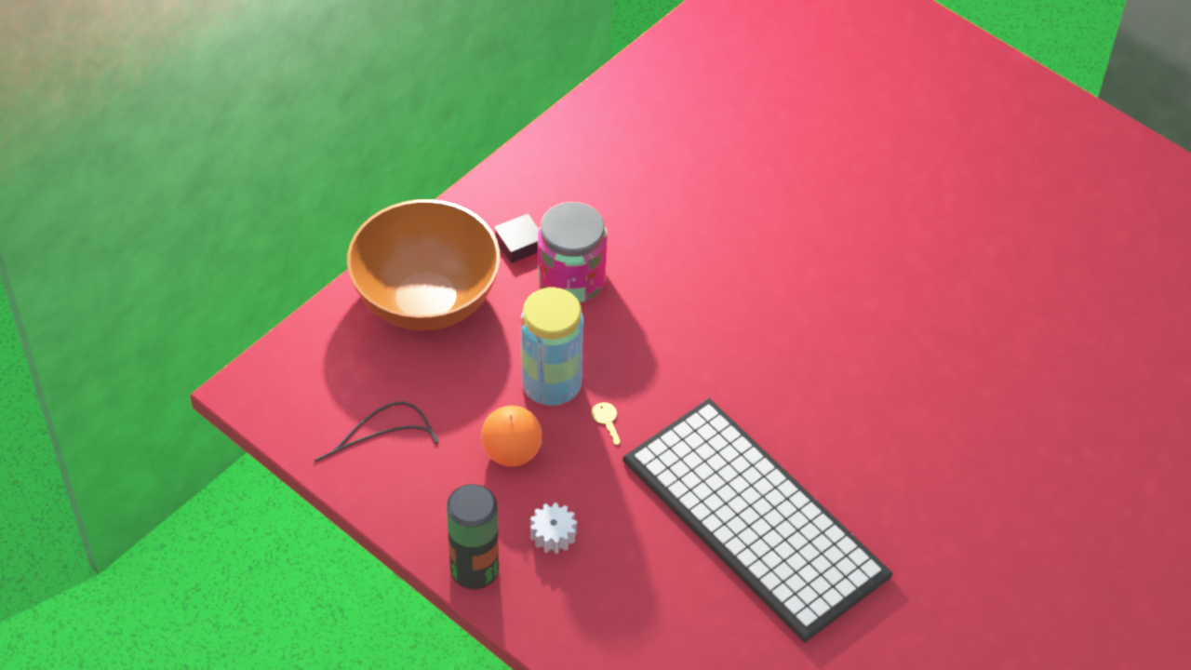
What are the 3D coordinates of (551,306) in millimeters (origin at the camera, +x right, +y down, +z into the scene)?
(-49, -31, 2452)

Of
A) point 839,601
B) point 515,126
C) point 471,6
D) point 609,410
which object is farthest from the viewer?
point 515,126

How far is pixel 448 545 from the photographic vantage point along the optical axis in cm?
235.6

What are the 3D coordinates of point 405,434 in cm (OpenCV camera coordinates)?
(-21.6, 11.3, 251.3)

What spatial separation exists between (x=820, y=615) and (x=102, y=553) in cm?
129.7

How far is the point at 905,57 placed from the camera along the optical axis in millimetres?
2893

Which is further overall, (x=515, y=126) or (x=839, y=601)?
(x=515, y=126)

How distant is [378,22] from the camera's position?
3.018 metres

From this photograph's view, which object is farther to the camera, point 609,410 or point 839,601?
point 609,410

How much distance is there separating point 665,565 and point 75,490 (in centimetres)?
104.6

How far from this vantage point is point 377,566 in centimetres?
327.8

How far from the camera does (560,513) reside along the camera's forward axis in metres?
2.425

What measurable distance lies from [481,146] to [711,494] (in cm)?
112.4

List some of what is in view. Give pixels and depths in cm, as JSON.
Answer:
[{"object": "bowl", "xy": [423, 263], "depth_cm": 265.6}, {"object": "can", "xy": [473, 536], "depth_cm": 230.2}]

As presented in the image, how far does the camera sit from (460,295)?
8.628 feet

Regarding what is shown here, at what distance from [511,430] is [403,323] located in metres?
0.198

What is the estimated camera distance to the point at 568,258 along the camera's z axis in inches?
101.03

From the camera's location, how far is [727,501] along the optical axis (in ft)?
8.031
